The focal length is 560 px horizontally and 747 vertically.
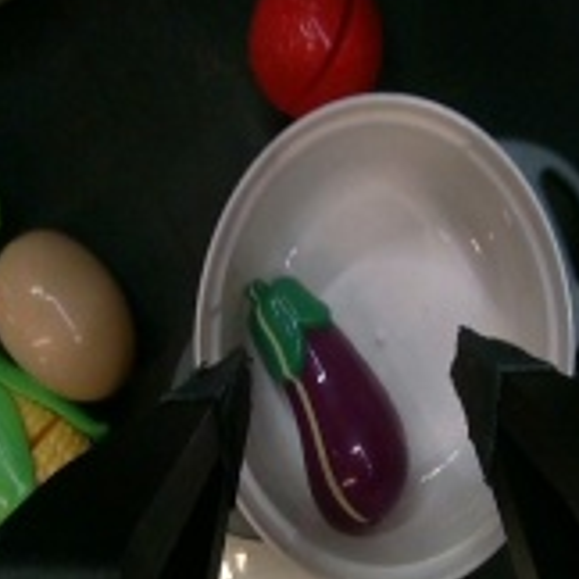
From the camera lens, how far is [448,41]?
0.224 metres

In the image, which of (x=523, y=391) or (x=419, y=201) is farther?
(x=419, y=201)

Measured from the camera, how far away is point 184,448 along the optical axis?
96 mm

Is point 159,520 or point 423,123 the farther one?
point 423,123

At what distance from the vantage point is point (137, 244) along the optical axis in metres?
0.244

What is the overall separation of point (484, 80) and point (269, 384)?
0.124m

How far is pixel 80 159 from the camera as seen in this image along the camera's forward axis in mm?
252

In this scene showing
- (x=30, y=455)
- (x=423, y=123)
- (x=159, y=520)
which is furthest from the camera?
(x=30, y=455)

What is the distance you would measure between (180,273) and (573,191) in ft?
0.501

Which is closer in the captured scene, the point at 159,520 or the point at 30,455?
the point at 159,520

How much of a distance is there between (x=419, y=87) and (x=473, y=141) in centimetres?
6.3

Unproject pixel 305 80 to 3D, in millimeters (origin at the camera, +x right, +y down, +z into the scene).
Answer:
(6, -58, 207)

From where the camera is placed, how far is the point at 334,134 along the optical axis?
185mm

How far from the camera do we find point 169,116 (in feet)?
0.804

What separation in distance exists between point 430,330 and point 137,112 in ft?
0.468

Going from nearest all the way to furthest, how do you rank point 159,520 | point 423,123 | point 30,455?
point 159,520, point 423,123, point 30,455

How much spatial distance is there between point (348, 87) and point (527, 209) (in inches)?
3.01

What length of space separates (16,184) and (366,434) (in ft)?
0.582

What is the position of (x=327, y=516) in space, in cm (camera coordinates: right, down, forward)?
(1.3, 5.8, 19.0)

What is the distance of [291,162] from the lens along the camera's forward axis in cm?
18.8

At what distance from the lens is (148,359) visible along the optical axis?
9.46 inches

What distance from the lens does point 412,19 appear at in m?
0.227

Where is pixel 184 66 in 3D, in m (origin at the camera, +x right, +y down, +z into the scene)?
(-0.045, -0.072, 0.245)
